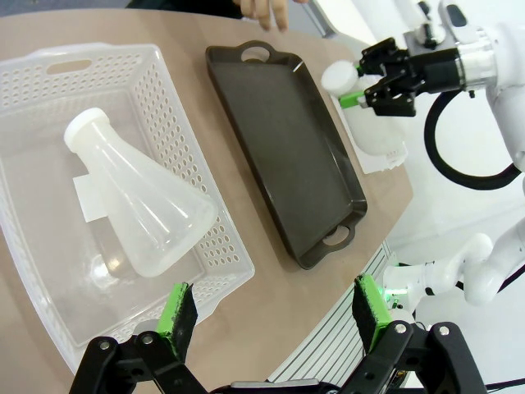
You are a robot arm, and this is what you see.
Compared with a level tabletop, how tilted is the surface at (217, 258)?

Approx. 83 deg

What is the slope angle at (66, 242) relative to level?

Approx. 0 deg

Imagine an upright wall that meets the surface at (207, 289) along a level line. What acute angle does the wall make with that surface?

Approx. 4 deg

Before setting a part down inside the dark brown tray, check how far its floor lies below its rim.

Approx. 24 mm

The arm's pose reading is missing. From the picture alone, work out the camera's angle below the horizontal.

Approx. 44 deg

